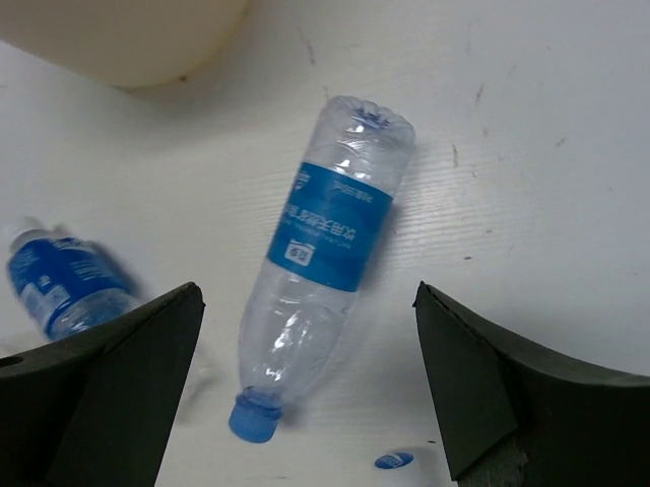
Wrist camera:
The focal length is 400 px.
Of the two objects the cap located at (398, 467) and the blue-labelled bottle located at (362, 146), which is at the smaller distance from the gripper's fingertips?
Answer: The blue-labelled bottle
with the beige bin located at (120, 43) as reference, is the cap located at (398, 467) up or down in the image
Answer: Down
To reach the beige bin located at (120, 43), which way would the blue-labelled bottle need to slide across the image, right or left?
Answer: Left
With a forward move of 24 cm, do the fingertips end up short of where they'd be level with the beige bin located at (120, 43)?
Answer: No
